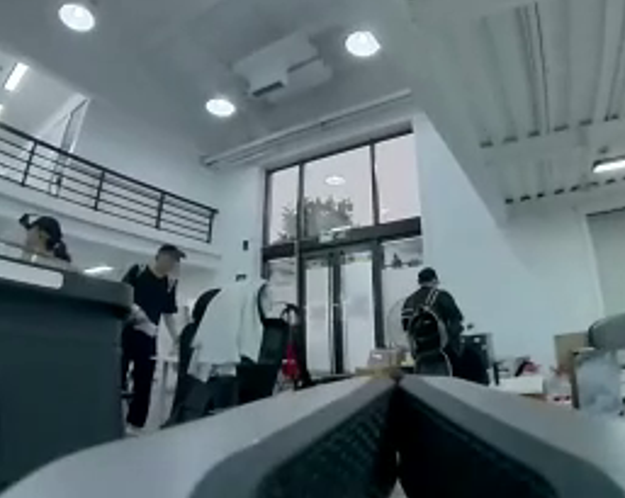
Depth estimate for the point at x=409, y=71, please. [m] 1.87m
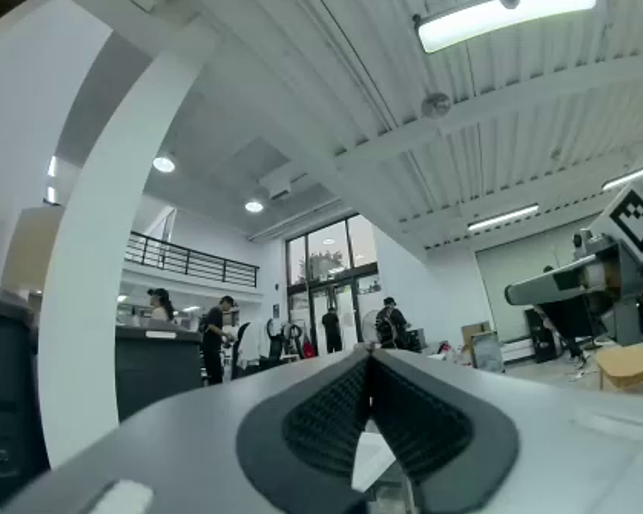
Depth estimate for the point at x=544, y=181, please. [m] 2.36m
